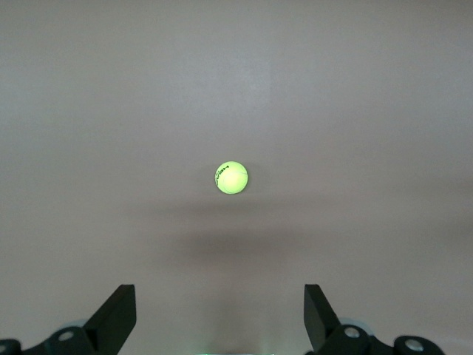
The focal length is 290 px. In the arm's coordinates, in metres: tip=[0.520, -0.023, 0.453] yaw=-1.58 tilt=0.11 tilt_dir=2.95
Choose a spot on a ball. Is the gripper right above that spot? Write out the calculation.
Ball: at (232, 174)
Spot straight below the gripper: (237, 171)
Offset right in the picture ~ -0.010 m
Offset up in the picture ~ -0.004 m
Picture right, in the arm's axes = (cos(yaw), sin(yaw)) = (cos(-1.58), sin(-1.58)) = (-0.009, -1.000)
Picture up, in the arm's axes = (-sin(yaw), cos(yaw)) = (1.000, -0.009)
Move = offset right * picture right + offset up * picture up = -0.010 * (-0.009, -1.000) + (-0.004) * (1.000, -0.009) = (-0.004, 0.010) m
Goal = tip + move = (0.520, -0.023) + (-0.004, 0.010) = (0.516, -0.013) m
Length of the move = sqrt((-0.004)**2 + 0.010**2) = 0.011 m
Lined up (within 0.02 m)? 0.011 < 0.02, so yes
